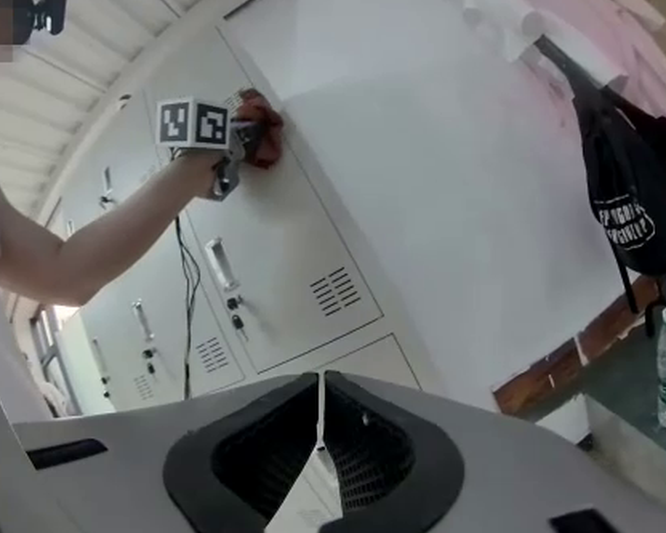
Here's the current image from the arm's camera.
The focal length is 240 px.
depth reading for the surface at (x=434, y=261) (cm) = 62.7
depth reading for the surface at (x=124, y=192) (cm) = 48.9
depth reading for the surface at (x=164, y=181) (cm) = 27.3
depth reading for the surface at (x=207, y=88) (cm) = 44.1
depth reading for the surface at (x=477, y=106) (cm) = 61.2
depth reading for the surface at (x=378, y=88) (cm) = 64.5
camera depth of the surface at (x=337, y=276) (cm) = 38.8
